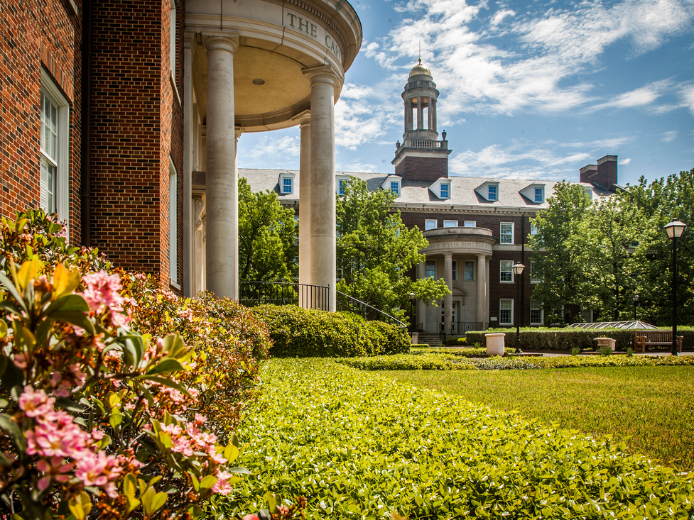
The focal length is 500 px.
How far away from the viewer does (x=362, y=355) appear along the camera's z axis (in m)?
14.9

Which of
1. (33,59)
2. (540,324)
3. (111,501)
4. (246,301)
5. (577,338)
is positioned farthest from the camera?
(540,324)

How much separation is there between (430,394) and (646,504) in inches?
149

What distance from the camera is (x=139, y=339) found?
136 centimetres

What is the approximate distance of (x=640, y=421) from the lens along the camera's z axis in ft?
22.3

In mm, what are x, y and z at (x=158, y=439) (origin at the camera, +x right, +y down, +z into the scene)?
(-583, 557, 1548)

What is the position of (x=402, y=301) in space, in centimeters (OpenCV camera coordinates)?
(351, 261, 3183)

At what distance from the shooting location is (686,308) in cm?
3638

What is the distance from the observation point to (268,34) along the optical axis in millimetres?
13843

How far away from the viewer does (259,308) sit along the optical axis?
1346cm

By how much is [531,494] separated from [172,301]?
3.13 m

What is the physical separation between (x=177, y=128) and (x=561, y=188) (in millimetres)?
33795

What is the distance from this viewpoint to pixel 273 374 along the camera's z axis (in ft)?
27.6

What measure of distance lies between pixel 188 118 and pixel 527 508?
40.4 feet

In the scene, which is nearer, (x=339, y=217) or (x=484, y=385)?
(x=484, y=385)

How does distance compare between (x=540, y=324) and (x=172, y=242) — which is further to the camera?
(x=540, y=324)

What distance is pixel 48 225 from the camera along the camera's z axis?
3386 mm

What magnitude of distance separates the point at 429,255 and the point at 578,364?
24.7 meters

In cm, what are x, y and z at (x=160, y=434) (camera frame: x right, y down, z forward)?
(-58, 54, 155)

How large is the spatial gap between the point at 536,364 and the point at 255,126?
13716 mm

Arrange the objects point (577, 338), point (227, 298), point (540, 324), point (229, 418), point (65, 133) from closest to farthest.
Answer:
point (229, 418), point (65, 133), point (227, 298), point (577, 338), point (540, 324)

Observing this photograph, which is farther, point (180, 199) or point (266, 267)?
point (266, 267)

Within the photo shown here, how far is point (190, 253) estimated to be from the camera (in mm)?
12189
